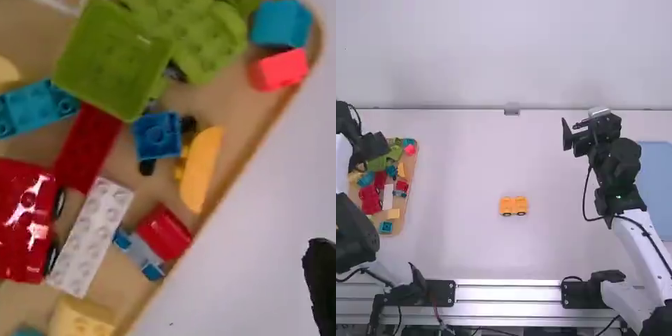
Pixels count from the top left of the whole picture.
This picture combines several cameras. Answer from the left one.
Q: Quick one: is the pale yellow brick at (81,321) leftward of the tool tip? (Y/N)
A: Y.
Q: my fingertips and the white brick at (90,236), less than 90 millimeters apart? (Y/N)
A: N.
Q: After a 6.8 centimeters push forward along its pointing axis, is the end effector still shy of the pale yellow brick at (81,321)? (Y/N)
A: Y.
